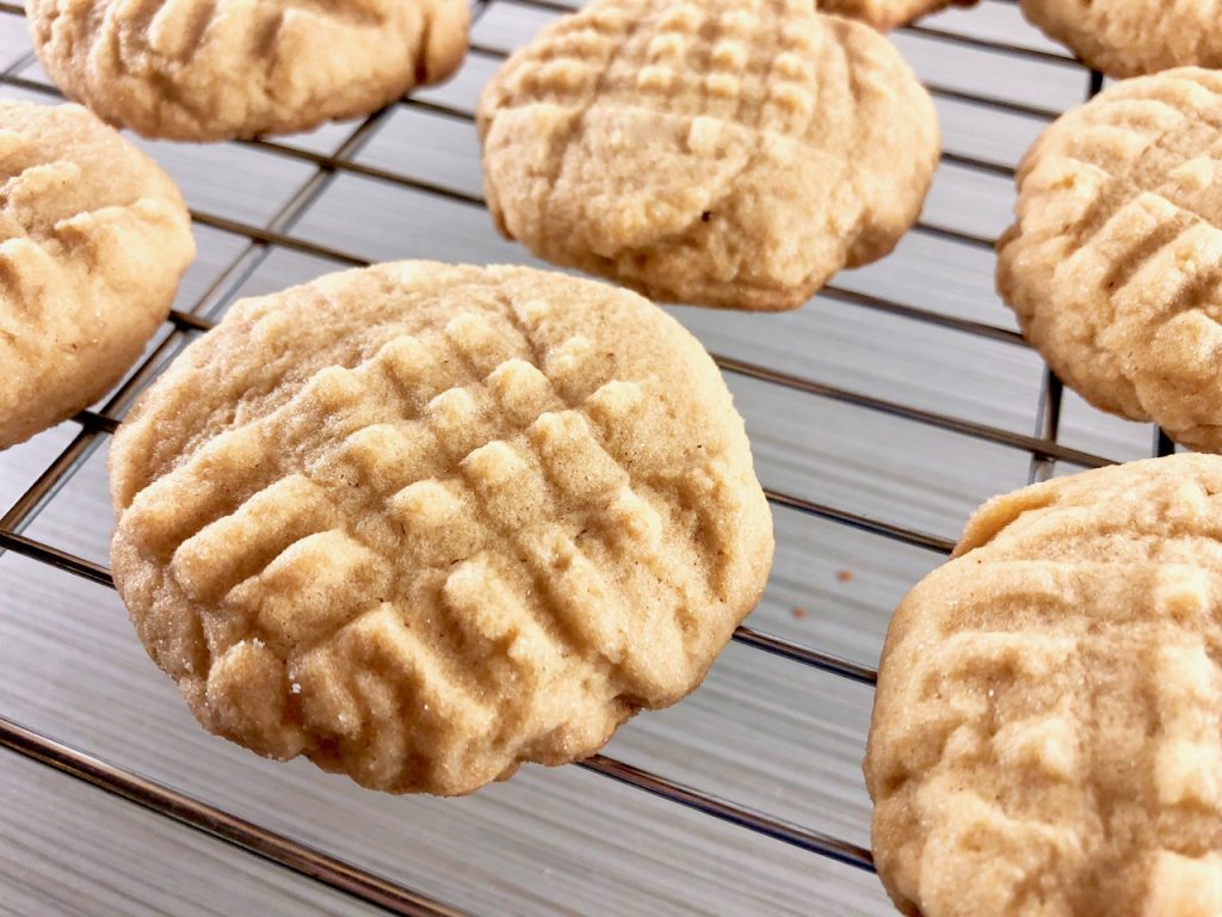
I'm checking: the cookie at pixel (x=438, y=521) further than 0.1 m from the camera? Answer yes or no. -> Yes.
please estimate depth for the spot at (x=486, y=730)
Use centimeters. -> Approximately 14.2 cm.
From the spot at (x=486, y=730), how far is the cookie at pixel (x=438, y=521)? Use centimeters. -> That's roughly 2.0 cm.
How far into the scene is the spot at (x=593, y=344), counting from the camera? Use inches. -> Approximately 6.4 in.
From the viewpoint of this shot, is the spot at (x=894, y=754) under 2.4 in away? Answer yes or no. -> No.
